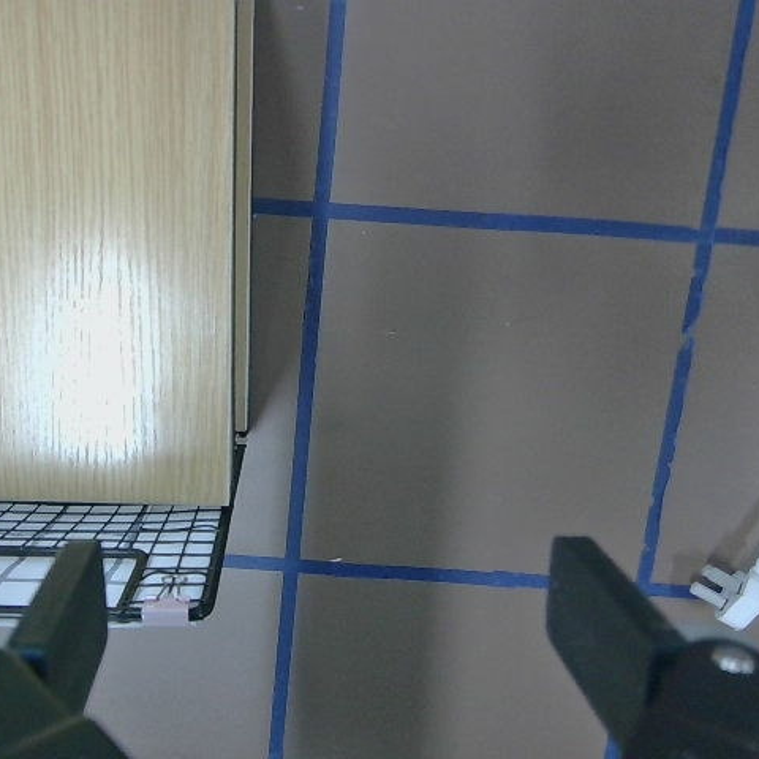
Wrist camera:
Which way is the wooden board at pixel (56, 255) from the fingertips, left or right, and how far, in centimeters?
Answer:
It's 13.5 centimetres left.
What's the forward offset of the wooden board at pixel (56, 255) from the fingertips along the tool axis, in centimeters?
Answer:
25.7 centimetres from the fingertips.
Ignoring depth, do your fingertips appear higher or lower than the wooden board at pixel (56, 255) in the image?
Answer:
In the image, the fingertips appear lower than the wooden board at pixel (56, 255).
